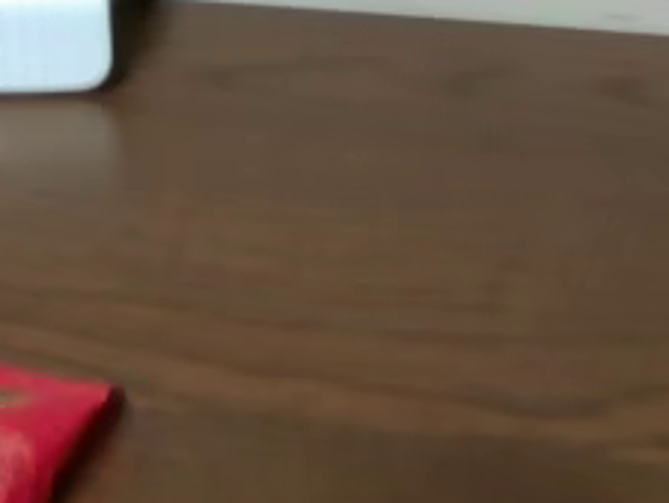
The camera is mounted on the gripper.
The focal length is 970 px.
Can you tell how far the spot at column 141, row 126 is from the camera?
roughly 483mm
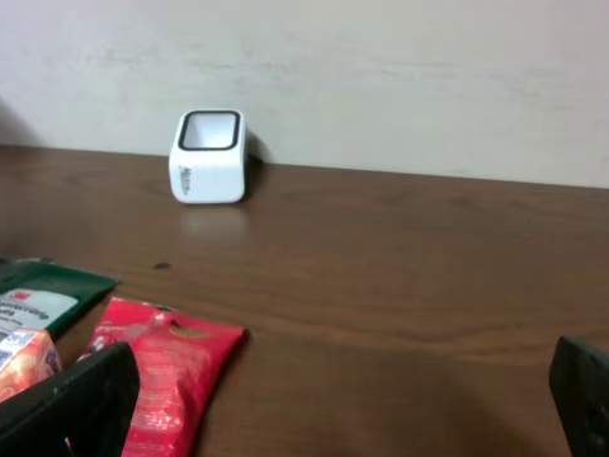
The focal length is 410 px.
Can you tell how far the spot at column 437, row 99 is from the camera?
roughly 538mm
